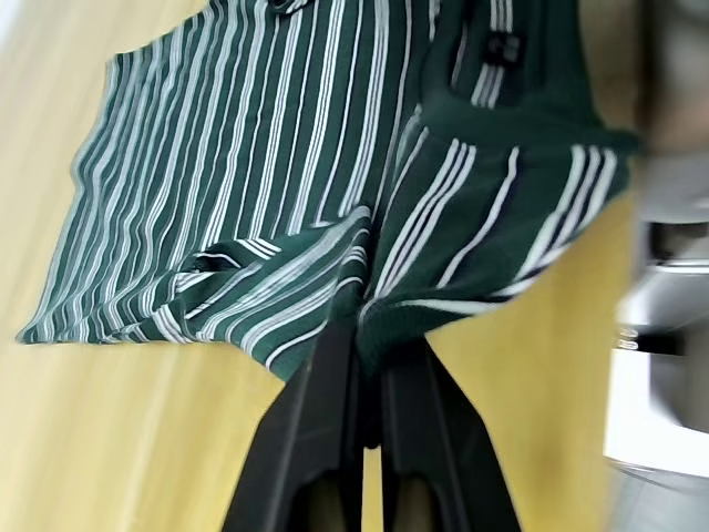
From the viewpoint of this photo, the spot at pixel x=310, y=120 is 8.7 in away.
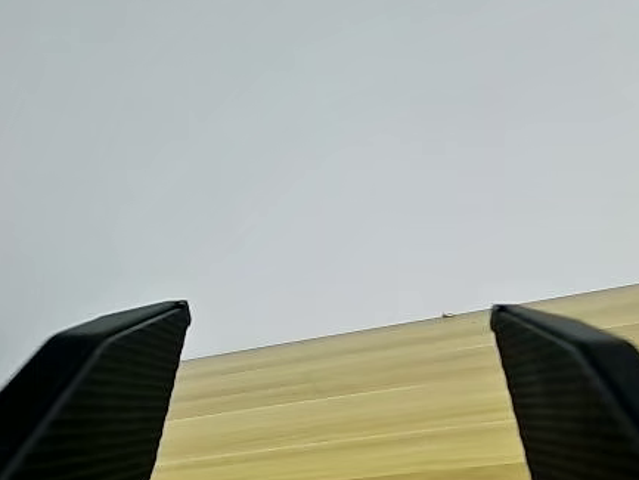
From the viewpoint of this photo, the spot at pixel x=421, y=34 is 27.8 in away.
